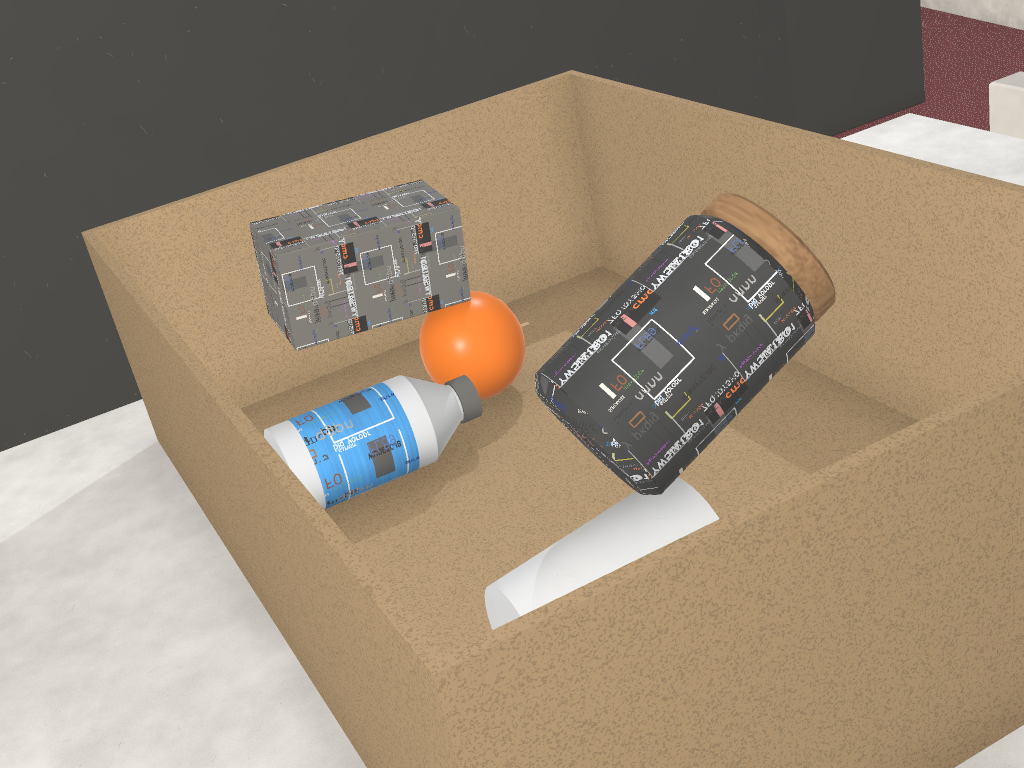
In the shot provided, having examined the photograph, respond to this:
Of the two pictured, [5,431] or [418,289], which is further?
[5,431]

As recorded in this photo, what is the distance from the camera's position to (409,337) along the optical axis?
1040 mm

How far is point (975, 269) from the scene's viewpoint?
69.9 cm

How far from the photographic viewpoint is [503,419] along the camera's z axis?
896 millimetres

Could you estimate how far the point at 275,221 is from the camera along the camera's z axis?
2.861ft

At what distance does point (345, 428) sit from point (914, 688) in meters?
0.404

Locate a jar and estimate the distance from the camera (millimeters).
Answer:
[687,341], 579 millimeters

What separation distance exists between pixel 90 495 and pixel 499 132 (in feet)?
1.351

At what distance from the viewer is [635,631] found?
1.442 feet

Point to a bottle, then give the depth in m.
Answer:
[373, 435], 0.813 m

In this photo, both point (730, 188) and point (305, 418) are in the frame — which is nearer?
point (305, 418)

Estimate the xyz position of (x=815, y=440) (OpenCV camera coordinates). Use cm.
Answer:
(18.6, 3.5, 79.6)

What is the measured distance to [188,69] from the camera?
3.876ft

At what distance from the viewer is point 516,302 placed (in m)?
1.070

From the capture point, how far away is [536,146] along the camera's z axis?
3.399ft

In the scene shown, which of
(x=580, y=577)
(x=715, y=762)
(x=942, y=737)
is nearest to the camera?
(x=715, y=762)

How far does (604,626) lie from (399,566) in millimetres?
345

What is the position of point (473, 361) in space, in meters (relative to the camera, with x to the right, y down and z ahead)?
(-0.026, -0.015, 0.883)

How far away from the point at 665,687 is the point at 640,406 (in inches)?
6.11
